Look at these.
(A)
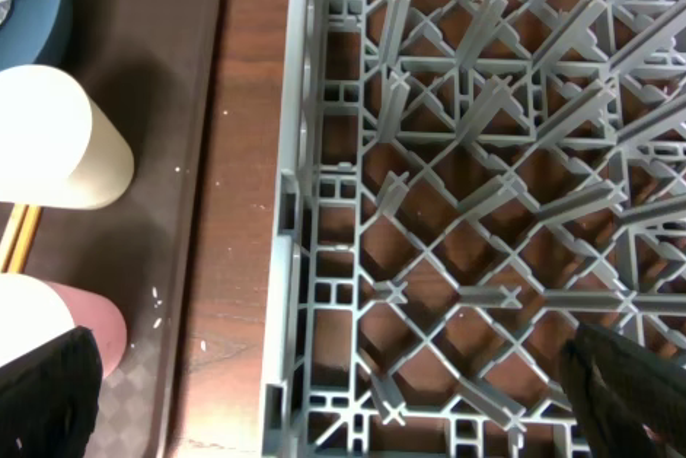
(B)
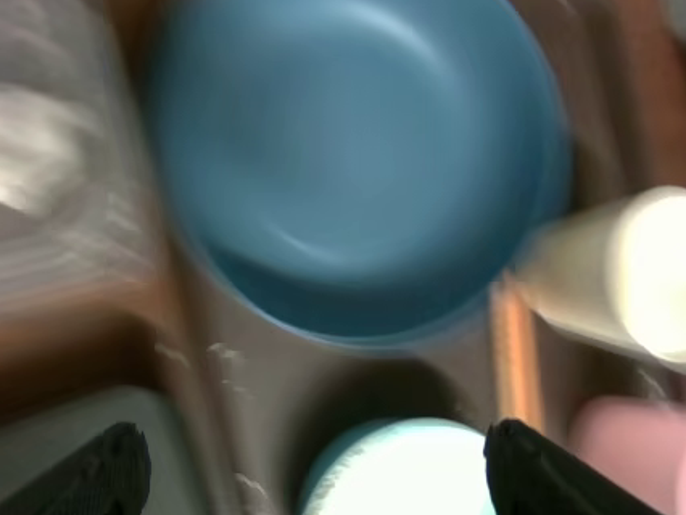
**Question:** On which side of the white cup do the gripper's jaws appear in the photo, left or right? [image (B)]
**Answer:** left

